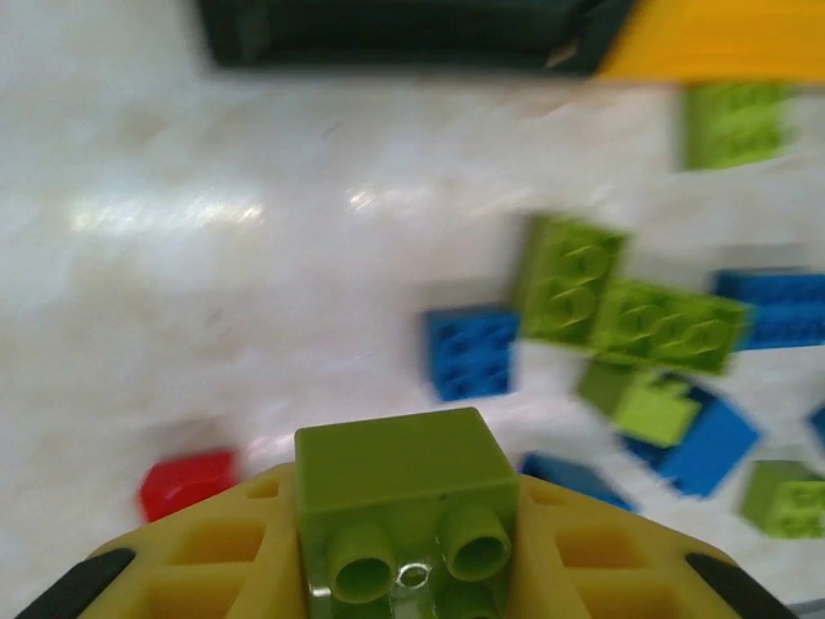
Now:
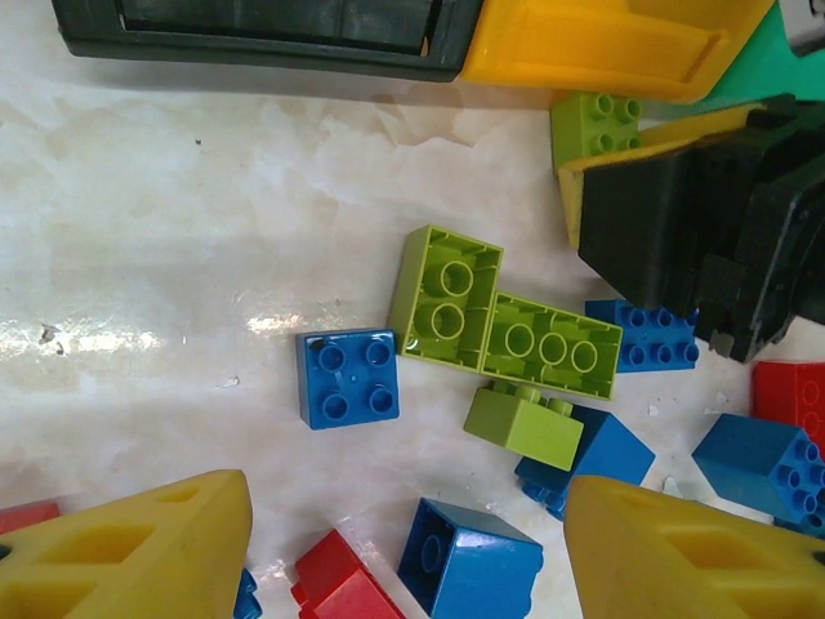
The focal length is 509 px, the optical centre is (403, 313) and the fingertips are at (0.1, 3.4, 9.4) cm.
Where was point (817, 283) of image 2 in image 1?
out of view
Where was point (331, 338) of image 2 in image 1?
[459, 323]
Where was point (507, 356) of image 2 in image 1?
[628, 337]
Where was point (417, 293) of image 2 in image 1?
[544, 279]
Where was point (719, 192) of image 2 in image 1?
out of view
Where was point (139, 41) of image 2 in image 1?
[283, 61]
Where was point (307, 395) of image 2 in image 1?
[433, 369]
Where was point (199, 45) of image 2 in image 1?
[339, 60]
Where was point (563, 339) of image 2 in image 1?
[687, 321]
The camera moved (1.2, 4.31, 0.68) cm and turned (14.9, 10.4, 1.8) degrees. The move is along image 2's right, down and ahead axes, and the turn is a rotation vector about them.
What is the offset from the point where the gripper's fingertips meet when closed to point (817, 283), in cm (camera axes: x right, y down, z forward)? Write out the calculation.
In image 1: out of view, so can't triangulate
Depth ≈ 14.8 cm
Right of the camera ≈ 12.2 cm
Down from the camera ≈ -0.9 cm
From the fingertips = (right, down, depth) − fingertips = (12.2, -0.9, 14.8) − (0.1, 3.4, 9.4) = (12.1, -4.3, 5.4) cm
Between the fingers? no
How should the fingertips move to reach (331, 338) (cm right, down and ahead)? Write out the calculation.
In image 1: (459, 323)
Lens distortion: small
Corrected for the turn = (459, 323) rotated by (-14.9, -10.4, -1.8) degrees = (369, 459)
Parallax in y = 459 − 338 = 121 px
Pixels from centre = 459 − 313 = 146 px
Depth = (focal length × move down − pixels from centre × move ahead) / parallax = (509 × 4.31 − 146 × 0.68) / 121 = (2193.79 − 99.28) / 121 = 2094.51 / 121 = 17.3 cm
Right of the camera = (x − centre x) × depth / focal length = (331 − 403) × 17.3 / 509 = -2.4 cm
Down from the camera = (y − centre y) × depth / focal length = (338 − 313) × 17.3 / 509 = 0.8 cm
From the fingertips = (right, down, depth) − fingertips = (-2.4, 0.8, 17.3) − (0.1, 3.4, 9.4) = (-2.5, -2.6, 7.9) cm
Between the fingers? no
